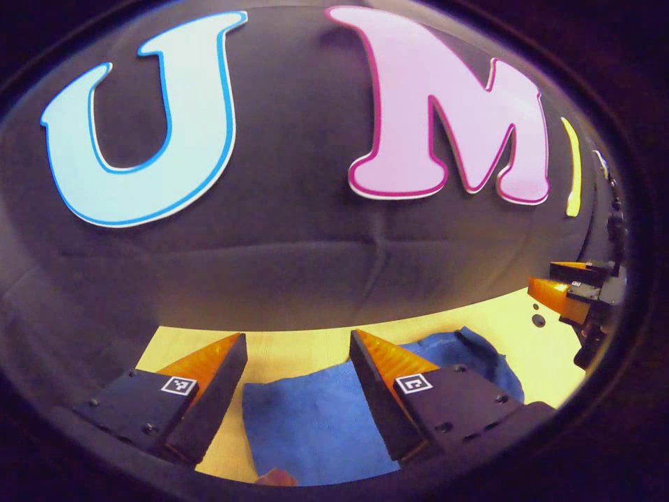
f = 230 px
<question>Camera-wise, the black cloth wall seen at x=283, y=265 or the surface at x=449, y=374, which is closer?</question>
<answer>surface at x=449, y=374</answer>
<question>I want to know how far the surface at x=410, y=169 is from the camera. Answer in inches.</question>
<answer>9.7</answer>
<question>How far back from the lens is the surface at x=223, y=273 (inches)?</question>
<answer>11.6</answer>
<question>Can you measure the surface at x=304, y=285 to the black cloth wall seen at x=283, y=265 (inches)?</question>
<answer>2.2</answer>
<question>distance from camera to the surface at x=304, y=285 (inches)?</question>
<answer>13.2</answer>
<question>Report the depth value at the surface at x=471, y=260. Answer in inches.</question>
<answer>14.1</answer>
